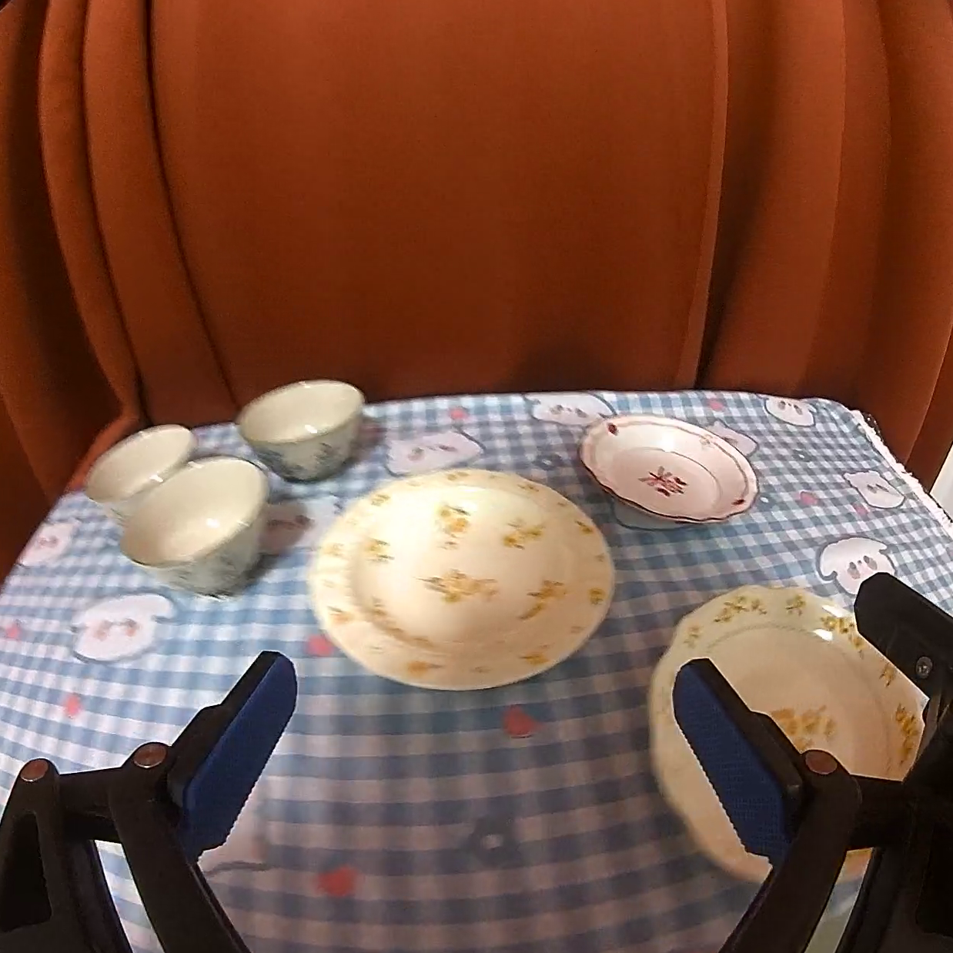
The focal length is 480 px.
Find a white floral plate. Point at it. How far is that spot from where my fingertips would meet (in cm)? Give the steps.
Where the fingertips would meet: at (481, 646), depth ≈ 13.1 cm
White floral plate: at (449, 580), depth ≈ 34.2 cm
Forward = object depth - fingertip depth = 34.2 - 13.1 = 21.1 cm
Right of the fingertips ≈ -2.4 cm
Down from the fingertips ≈ 0.7 cm
Total distance = sqrt(forward^2 + right^2 + down^2) = sqrt(21.1^2 + (-2.4)^2 + 0.7^2) = 21.2 cm
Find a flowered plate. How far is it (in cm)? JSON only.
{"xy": [671, 469], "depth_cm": 45.2}
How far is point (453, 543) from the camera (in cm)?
37.0
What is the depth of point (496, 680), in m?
0.251
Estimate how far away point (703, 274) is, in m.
0.464
